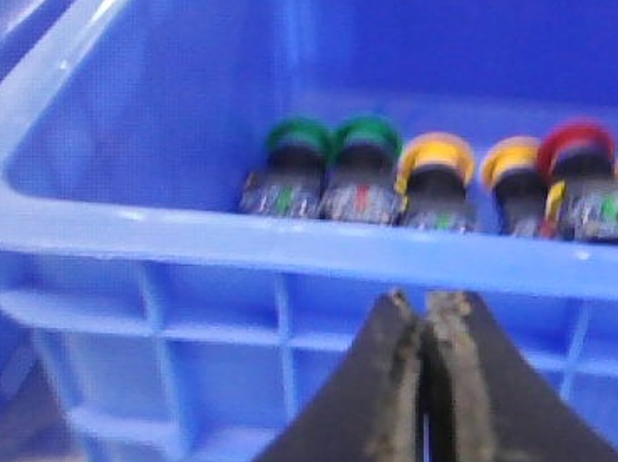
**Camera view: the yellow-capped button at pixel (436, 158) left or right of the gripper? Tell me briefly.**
My answer: right.

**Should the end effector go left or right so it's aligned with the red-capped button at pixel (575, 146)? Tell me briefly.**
Right, as far as I can tell.

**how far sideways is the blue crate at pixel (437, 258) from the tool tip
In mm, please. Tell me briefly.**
That's 5 mm right.

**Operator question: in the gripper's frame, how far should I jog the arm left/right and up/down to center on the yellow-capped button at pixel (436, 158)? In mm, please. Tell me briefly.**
Move the gripper 12 mm right and 69 mm down.

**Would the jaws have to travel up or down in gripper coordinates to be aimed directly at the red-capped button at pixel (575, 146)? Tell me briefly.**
Move the gripper down.

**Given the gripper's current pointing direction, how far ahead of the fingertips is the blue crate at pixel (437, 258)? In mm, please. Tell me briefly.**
55 mm in the pointing direction.

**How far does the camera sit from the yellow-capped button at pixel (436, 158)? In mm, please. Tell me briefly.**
It's about 413 mm away.

